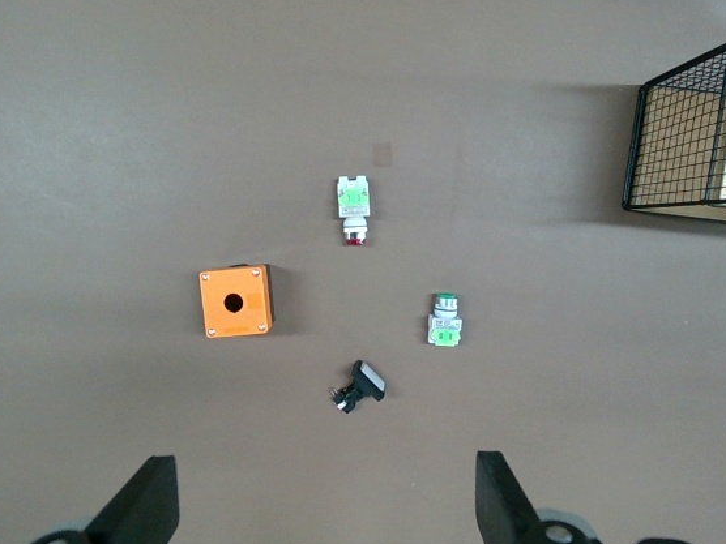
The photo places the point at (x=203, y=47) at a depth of 60.5cm.
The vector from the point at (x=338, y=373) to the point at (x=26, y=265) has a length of 41.0cm.
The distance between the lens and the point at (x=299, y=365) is 64.5cm.
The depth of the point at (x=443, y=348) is 65.0cm.
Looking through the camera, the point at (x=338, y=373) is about 64.8cm away.
